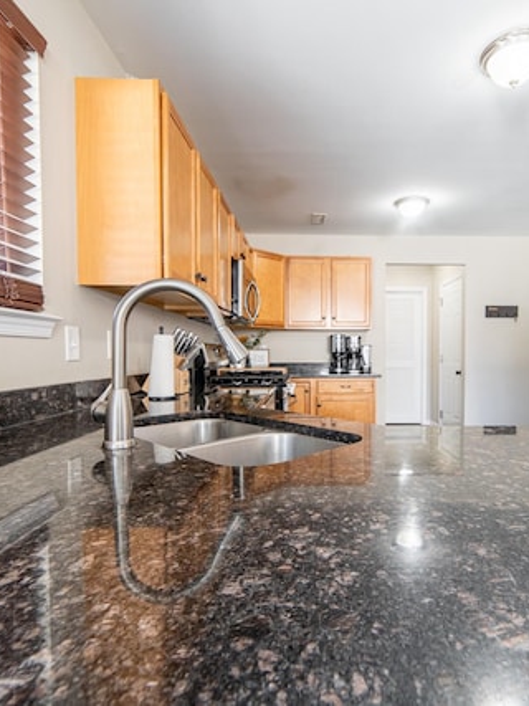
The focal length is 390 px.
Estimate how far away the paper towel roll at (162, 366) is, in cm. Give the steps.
Edges: (161, 333), (161, 400)
Actual size ≈ 29.4 cm
Apparent size = 400 − 333 = 67 px
Depth = focal length × actual size ÷ apparent size = 390 × 29.4 ÷ 67 = 171.1 cm
